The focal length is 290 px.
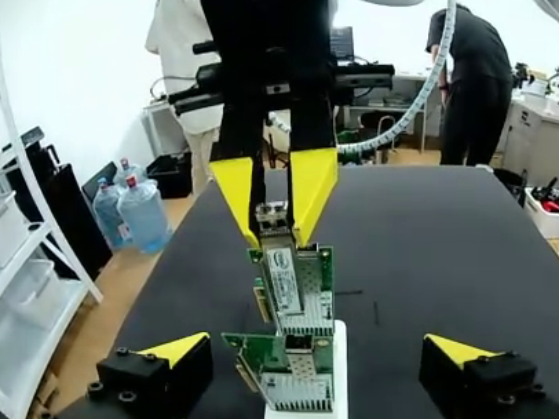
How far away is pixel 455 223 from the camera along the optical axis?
0.43 meters

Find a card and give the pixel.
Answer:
(299, 284)

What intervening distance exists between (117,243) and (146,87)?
164.5 cm

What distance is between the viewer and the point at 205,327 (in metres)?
0.34

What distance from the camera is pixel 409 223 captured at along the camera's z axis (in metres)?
0.45

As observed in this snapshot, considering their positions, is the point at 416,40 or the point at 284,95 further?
the point at 416,40

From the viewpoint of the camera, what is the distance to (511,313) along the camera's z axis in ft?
0.87

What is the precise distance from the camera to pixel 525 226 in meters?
0.39

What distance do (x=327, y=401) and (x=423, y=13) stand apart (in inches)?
121.59

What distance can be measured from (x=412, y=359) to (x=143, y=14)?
10.984 feet

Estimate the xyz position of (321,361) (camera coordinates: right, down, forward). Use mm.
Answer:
(24, 93, 158)

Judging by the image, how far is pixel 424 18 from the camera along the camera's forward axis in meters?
2.10

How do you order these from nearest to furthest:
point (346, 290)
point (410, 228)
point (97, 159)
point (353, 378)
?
point (353, 378)
point (346, 290)
point (410, 228)
point (97, 159)

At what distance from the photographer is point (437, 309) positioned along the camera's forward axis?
30.4 cm

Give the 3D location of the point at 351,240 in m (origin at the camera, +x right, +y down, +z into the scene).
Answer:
(0.113, 0.048, 0.442)

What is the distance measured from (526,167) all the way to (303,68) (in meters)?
2.02

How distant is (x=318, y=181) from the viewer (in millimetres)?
132

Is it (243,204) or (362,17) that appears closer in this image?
(243,204)

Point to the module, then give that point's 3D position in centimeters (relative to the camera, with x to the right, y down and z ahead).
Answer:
(270, 222), at (-0.4, 0.6, 12.8)
